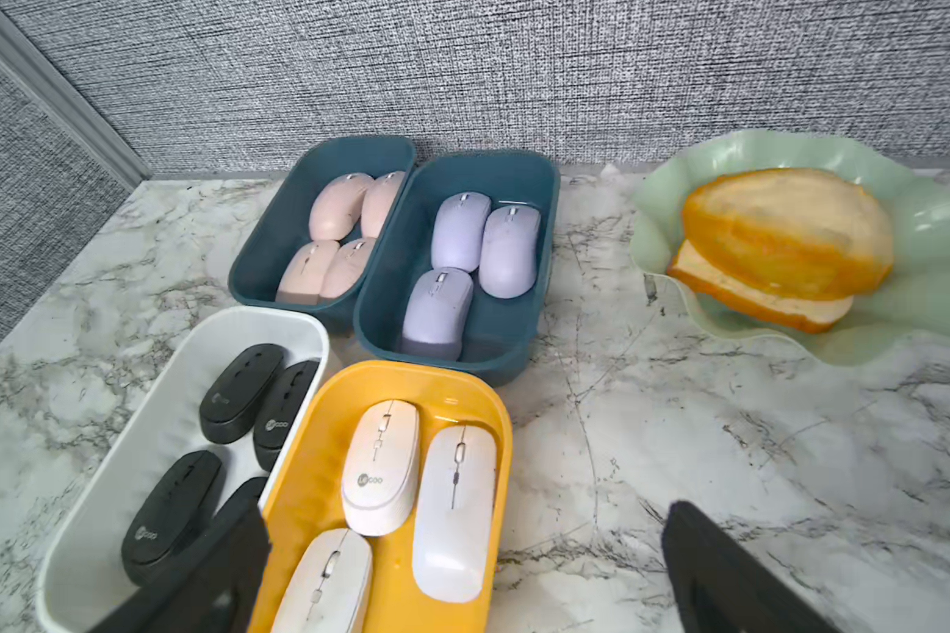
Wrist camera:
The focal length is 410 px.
The orange-yellow bread roll is on the left or the right of the end effector? Answer: Right!
State the distance between the gripper fingertips and the pale green wavy plate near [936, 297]. Answer: I'd put it at 37.3 cm.
What advance is still needed to bring the fingertips level with the orange-yellow bread roll? Answer: About 23.0 cm along the axis.
